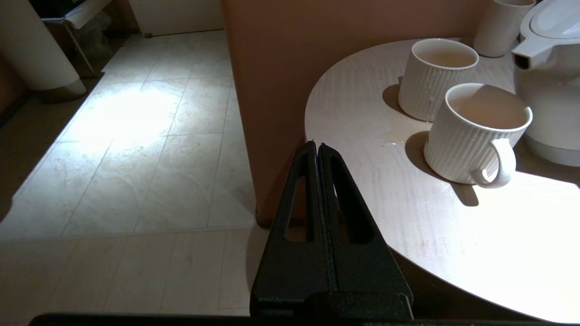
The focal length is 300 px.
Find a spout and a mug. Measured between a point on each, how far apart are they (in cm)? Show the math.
Spout: pixel (530, 53), depth ≈ 30.3 cm
Mug: pixel (474, 136), depth ≈ 31.9 cm
Difference across the image ≈ 9.8 cm
Depth difference = 31.9 − 30.3 = 1.6 cm
Total distance = √(difference across the image² + depth difference²) = √(9.8² + 1.6²) = 9.9 cm
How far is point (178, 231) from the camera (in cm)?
130.7
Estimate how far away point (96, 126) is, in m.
1.847
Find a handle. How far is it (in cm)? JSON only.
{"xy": [500, 144], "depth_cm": 31.0}
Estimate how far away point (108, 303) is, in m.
1.106
